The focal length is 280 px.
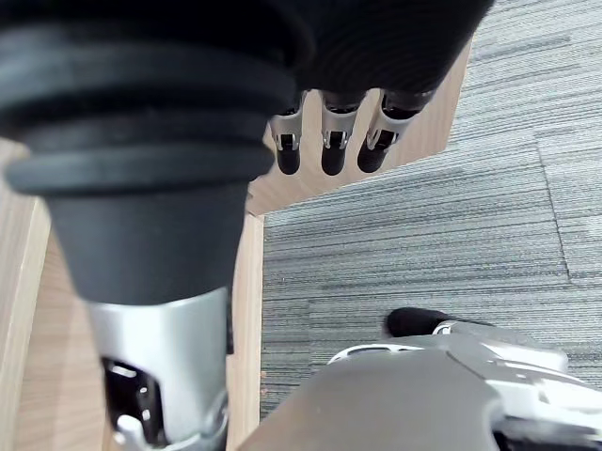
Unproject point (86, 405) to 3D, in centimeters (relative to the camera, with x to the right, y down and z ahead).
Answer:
(-21.2, 17.4, 28.8)

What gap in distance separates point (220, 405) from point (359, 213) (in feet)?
1.965

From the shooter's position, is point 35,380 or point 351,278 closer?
point 35,380

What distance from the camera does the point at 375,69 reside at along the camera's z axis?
7.3cm

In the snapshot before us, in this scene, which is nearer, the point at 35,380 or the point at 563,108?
the point at 35,380

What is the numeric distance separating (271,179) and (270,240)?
0.191 metres

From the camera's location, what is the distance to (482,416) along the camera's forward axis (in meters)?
0.077

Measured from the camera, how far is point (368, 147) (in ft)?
0.503

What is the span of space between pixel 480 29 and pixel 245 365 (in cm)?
92.7

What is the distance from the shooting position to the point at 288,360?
0.609m

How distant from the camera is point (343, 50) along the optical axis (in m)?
0.065

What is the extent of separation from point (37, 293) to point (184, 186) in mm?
279

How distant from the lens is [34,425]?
9.34 inches

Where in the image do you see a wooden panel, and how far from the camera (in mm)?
(428, 127), 488 mm

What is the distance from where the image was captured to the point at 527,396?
0.087 m

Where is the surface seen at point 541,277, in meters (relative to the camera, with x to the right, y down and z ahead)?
(0.433, 0.072, 0.488)

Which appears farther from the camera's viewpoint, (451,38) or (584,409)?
(584,409)

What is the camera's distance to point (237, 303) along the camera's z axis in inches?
24.18
